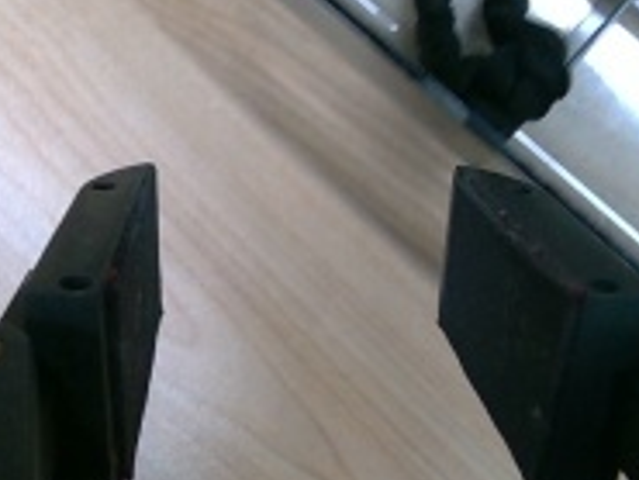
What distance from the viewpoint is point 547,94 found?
6.09 inches

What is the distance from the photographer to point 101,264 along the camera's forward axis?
0.247 feet

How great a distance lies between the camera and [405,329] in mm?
169

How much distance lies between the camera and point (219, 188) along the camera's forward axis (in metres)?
0.166

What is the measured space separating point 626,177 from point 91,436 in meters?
0.132

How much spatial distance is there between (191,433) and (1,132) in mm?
81

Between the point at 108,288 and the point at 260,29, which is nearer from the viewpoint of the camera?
the point at 108,288

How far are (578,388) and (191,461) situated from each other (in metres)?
0.113

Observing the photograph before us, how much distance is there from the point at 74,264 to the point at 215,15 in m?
0.103

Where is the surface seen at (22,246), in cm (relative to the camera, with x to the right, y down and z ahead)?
(-6.8, 0.2, 16.5)

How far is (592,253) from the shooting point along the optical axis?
81 millimetres

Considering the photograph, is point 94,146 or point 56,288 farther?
point 94,146

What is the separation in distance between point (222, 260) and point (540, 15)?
0.087 metres

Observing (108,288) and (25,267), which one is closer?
(108,288)

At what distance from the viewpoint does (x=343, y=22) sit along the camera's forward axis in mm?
164

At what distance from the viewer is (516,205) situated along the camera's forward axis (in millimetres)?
92

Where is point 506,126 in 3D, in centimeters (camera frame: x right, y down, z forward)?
(3.8, -2.4, 15.8)

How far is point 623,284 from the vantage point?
0.075 m

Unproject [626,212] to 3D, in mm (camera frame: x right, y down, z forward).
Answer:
(65, -6, 168)

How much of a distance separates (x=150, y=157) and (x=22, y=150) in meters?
0.029

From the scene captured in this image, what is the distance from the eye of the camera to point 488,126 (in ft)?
0.527
